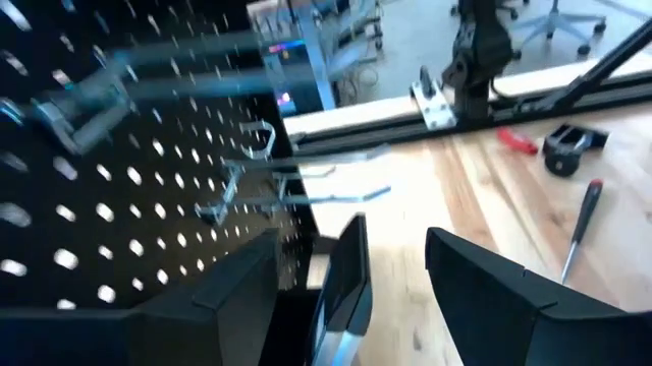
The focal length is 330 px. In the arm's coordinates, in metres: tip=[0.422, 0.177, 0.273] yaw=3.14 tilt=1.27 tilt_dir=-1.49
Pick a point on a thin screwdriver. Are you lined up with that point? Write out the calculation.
Thin screwdriver: at (581, 220)
Going straight down, the gripper lands: below the picture
Error right in the picture ≈ 0.232 m
Error up in the picture ≈ 0.215 m
Picture right, in the arm's axes = (cos(yaw), sin(yaw)) = (cos(3.14), sin(3.14)) = (-1.000, 0.002)
Picture up, in the arm's axes = (-sin(yaw), cos(yaw)) = (-0.002, -1.000)
Move = error right × picture right + error up × picture up = 0.232 × (-1.000, 0.002) + 0.215 × (-0.002, -1.000) = (-0.232, -0.215) m
New position = tip + move = (0.422, 0.177) + (-0.232, -0.215) = (0.190, -0.038) m
Distance to move = √((-0.232)² + (-0.215)²) = 0.316 m
Lined up (within 0.02 m)? 0.316 ≥ 0.02, so no
